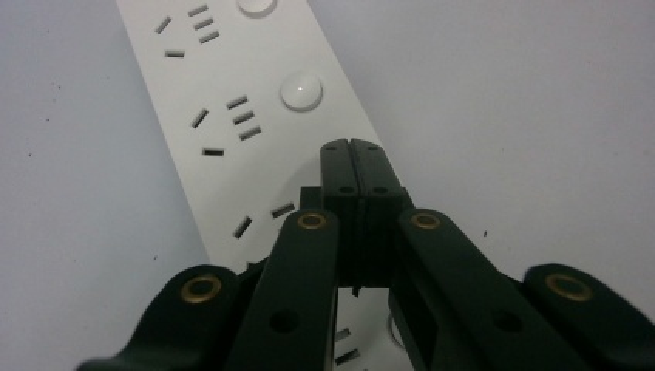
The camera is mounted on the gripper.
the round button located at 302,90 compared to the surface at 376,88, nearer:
the round button located at 302,90
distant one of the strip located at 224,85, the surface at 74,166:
the surface at 74,166
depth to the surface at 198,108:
0.120 m
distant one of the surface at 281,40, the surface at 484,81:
the surface at 484,81
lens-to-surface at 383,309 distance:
0.096 m
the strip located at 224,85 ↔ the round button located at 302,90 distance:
0.029 m
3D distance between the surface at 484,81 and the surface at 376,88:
0.048 m
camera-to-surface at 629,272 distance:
0.127 m
